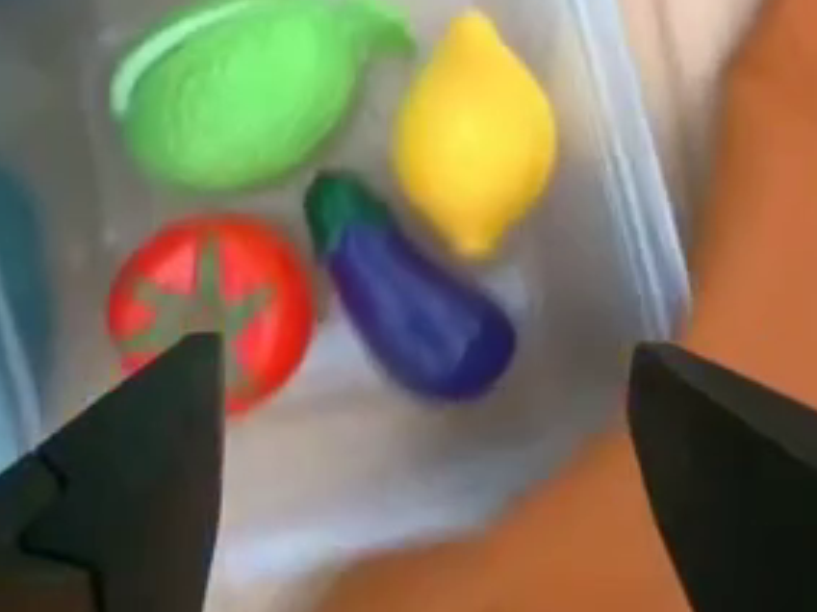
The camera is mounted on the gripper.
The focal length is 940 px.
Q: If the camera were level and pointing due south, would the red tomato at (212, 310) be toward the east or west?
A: east
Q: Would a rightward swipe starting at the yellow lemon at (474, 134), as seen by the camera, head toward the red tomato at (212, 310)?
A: no
